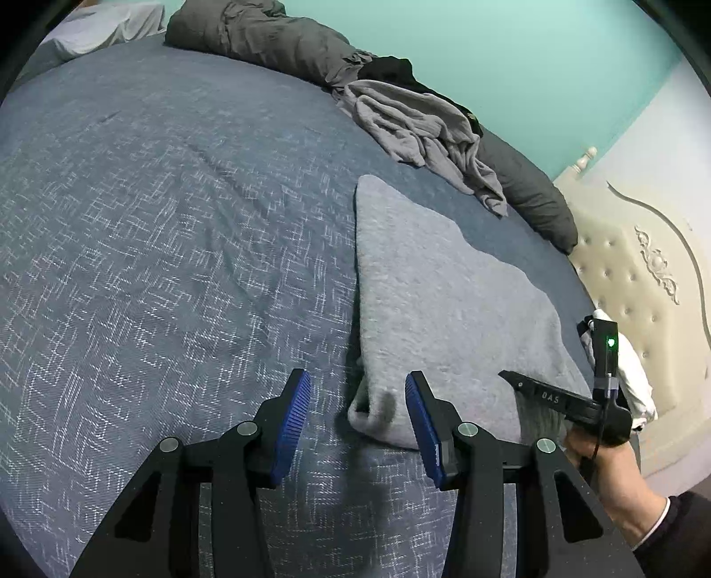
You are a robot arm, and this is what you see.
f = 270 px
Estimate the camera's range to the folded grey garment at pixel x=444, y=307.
26.6 cm

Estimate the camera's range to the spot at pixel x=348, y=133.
45.5 cm

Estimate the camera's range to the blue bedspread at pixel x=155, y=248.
15.1 cm

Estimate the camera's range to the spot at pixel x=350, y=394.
18.3 cm

